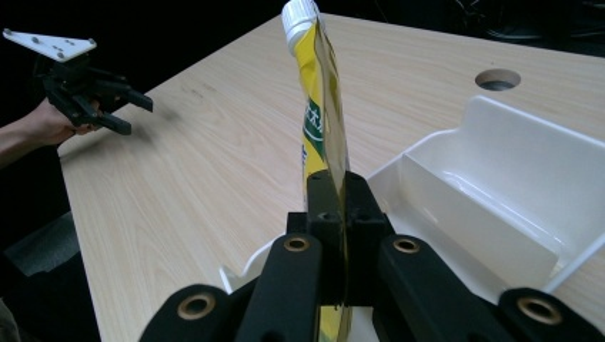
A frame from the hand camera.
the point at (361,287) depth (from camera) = 8.0cm
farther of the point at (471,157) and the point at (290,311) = The point at (471,157)
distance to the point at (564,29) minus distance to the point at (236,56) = 71.6cm
